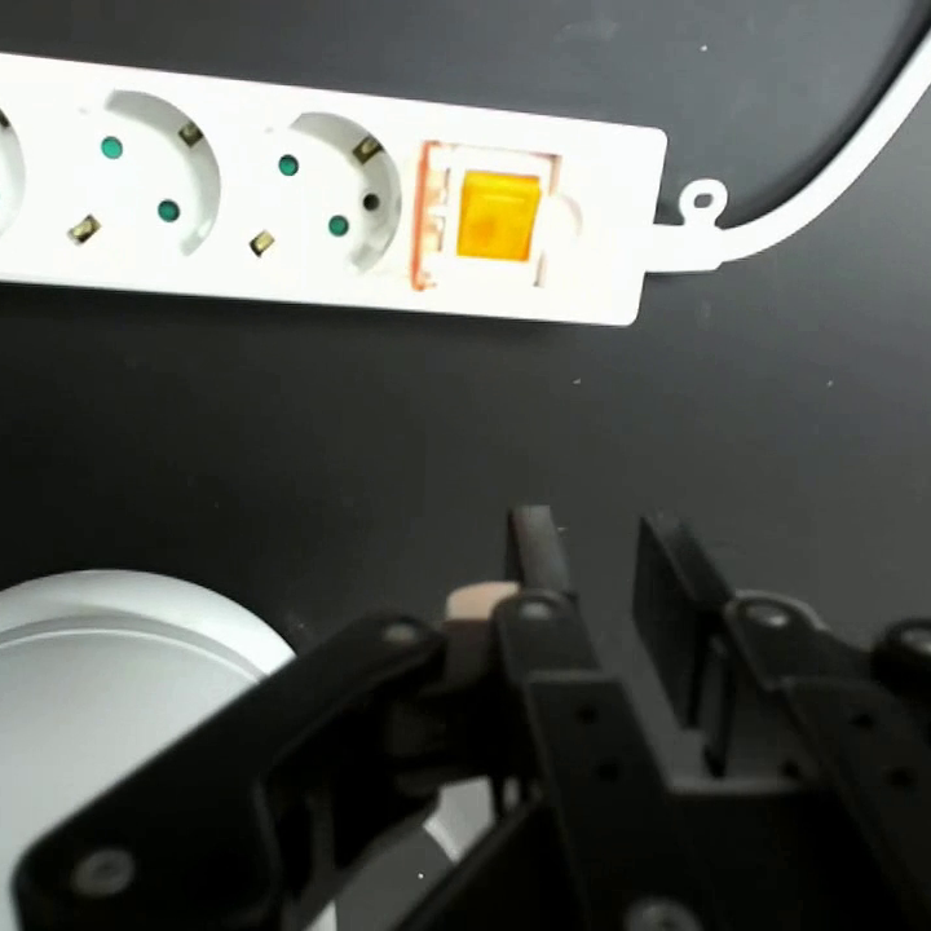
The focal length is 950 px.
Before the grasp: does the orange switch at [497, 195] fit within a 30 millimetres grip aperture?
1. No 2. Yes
2.
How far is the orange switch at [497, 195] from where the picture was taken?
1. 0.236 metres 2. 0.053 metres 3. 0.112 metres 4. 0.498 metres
1.
